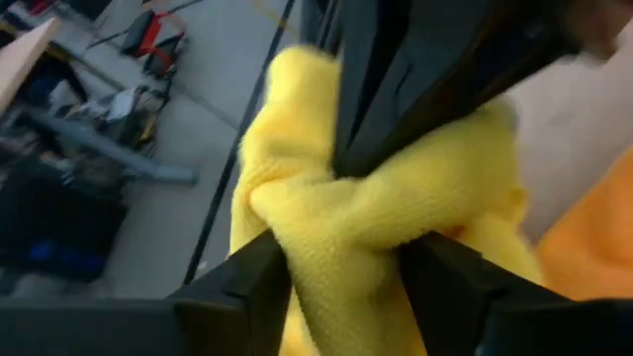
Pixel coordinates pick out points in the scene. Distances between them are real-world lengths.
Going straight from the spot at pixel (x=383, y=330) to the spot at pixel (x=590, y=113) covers 8.4in.
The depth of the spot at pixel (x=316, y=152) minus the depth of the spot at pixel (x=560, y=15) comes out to 1.9in.
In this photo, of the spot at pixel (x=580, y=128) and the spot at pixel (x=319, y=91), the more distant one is the spot at pixel (x=580, y=128).
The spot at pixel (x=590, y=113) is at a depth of 8.1in.
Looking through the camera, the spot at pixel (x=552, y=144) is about 8.3in away.
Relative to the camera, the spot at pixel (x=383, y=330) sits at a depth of 3.6in.
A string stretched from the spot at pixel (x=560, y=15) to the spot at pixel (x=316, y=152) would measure 3.0in.
